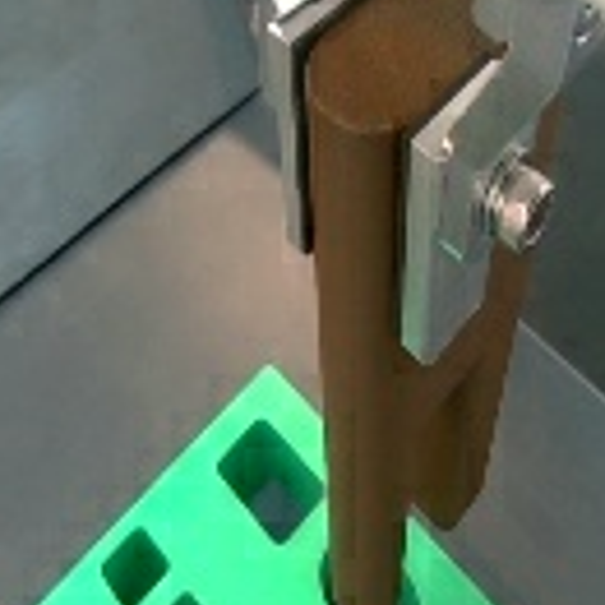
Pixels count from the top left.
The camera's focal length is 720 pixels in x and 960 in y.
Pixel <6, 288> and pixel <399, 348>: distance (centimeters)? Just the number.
44.1
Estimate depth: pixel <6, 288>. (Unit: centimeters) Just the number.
52.6
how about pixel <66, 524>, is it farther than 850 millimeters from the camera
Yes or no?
No
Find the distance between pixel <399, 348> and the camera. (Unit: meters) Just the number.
0.150
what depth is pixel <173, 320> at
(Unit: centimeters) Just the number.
50.1
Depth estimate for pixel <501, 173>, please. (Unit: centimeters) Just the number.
11.5
